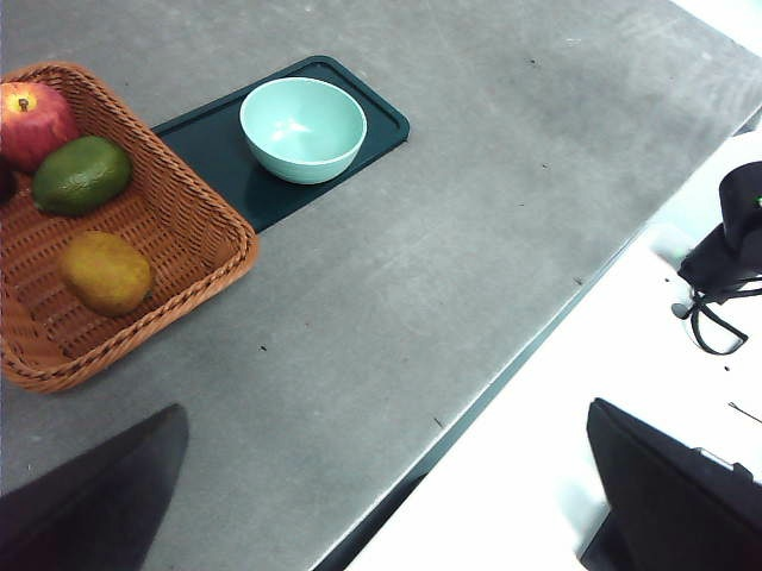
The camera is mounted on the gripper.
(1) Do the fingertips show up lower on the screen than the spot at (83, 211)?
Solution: Yes.
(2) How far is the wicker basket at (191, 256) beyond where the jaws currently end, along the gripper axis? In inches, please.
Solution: 13.7 inches forward.
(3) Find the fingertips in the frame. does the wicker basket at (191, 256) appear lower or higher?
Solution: The wicker basket at (191, 256) is higher in the frame.
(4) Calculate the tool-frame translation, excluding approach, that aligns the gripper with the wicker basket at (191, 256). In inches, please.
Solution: Aligning the claw with the wicker basket at (191, 256) in the tool frame takes 6.9 inches to the left and 2.8 inches down.
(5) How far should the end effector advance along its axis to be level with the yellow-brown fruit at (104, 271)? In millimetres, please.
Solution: About 278 millimetres, forward only.
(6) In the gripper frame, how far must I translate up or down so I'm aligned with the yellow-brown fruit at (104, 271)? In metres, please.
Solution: The TCP, moving up or down in the end effector's frame to center on the yellow-brown fruit at (104, 271), needs to go 0.061 metres down.
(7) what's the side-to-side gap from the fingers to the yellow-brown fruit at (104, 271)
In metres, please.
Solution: Roughly 0.214 metres to the left.
